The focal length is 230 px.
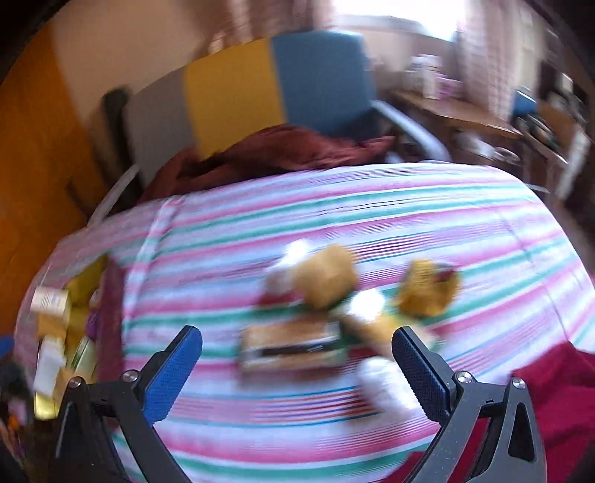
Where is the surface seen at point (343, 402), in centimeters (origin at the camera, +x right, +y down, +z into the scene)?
(4.5, 13.4, 18.3)

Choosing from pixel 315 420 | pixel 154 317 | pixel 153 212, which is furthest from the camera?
pixel 153 212

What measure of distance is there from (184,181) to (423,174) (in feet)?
1.94

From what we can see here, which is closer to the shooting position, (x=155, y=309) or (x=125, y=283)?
(x=155, y=309)

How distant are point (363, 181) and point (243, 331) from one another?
324 millimetres

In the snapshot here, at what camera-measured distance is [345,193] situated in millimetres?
374

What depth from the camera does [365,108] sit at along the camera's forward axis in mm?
741

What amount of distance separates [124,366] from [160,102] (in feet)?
3.32

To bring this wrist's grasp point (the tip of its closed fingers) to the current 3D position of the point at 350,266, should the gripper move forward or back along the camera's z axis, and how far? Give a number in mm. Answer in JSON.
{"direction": "forward", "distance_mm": 85}

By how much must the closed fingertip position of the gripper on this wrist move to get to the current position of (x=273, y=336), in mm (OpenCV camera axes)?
(-24, 40, 93)

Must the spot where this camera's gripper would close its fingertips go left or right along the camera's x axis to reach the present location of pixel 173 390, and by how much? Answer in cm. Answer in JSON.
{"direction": "left", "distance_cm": 5.2}

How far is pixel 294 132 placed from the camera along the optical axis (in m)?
0.50

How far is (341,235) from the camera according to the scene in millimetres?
317

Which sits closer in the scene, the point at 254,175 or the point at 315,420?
the point at 315,420

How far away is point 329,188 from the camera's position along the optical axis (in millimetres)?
389

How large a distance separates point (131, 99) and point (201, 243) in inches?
39.25

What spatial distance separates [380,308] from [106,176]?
1.73m

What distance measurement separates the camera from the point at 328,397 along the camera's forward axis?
0.19m

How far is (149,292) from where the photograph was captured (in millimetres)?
302

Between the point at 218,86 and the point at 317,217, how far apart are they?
2.552 feet

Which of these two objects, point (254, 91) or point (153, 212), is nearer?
point (153, 212)

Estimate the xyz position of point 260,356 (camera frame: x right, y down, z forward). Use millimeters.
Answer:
(-35, 94, 208)

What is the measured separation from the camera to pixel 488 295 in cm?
21.6

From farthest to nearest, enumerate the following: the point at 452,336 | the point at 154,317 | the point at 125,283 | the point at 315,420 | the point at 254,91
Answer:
1. the point at 254,91
2. the point at 125,283
3. the point at 154,317
4. the point at 452,336
5. the point at 315,420

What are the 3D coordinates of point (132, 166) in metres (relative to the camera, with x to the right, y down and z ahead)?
(-0.806, -0.463, 0.848)

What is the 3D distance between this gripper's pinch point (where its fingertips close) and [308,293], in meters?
0.08

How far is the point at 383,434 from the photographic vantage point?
0.15 meters
